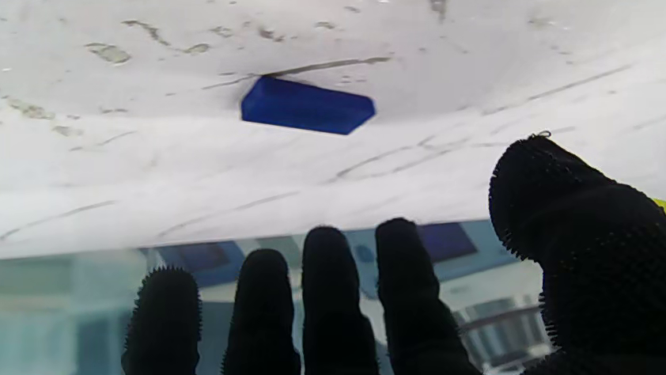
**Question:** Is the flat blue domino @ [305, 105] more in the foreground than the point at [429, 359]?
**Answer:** No.

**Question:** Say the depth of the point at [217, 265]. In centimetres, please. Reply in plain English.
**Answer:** Seen from the camera, the point at [217, 265] lies at a depth of 51.8 cm.

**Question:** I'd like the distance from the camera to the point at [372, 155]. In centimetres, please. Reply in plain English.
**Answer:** Measured from the camera, the point at [372, 155] is 20.8 cm away.

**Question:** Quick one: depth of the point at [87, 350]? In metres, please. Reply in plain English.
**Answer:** The range from the camera to the point at [87, 350] is 0.452 m.

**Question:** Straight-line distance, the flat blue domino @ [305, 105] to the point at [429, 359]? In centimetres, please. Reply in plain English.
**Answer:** The 3D distance between the flat blue domino @ [305, 105] and the point at [429, 359] comes to 8.7 cm.

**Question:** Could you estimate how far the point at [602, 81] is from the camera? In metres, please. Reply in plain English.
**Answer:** From where the picture was taken, the point at [602, 81] is about 0.157 m away.

